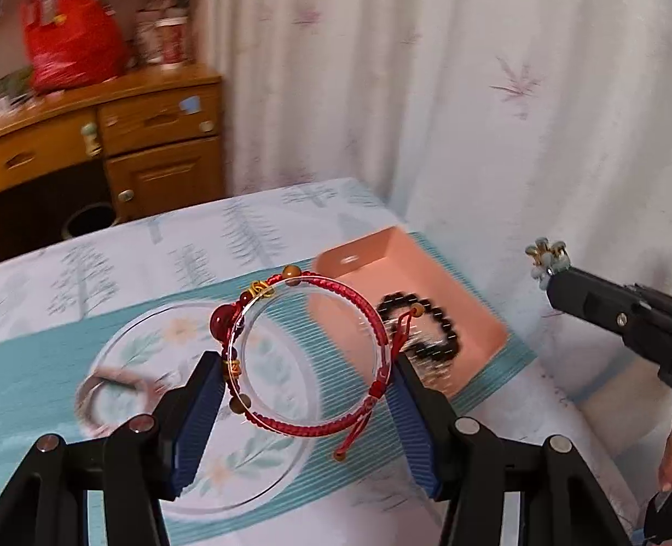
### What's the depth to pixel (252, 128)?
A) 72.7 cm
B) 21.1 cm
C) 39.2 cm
A

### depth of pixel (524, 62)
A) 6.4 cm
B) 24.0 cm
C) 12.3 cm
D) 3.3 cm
B

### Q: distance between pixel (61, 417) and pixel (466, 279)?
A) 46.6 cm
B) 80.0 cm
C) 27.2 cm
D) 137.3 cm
A

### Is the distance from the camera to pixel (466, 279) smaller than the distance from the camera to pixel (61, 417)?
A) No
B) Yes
A

